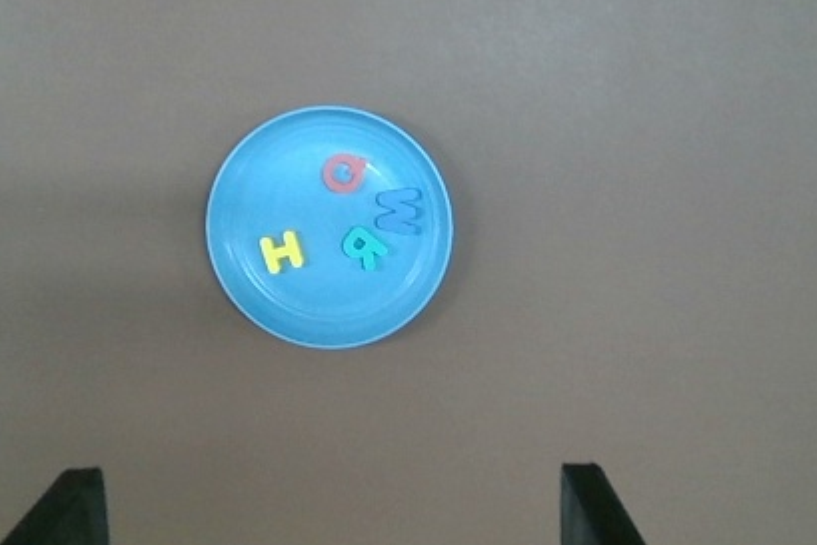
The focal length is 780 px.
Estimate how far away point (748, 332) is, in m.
0.65
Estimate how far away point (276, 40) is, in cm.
62.7
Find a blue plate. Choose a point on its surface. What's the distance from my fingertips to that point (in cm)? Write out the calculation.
Where the fingertips would meet: pixel (335, 476), depth ≈ 16.4 cm
Blue plate: pixel (330, 210), depth ≈ 63.7 cm
Forward = object depth - fingertip depth = 63.7 - 16.4 = 47.3 cm
Right of the fingertips ≈ -3.5 cm
Down from the fingertips ≈ -4.7 cm
Total distance = sqrt(forward^2 + right^2 + down^2) = sqrt(47.3^2 + (-3.5)^2 + (-4.7)^2) = 47.7 cm
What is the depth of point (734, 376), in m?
0.65
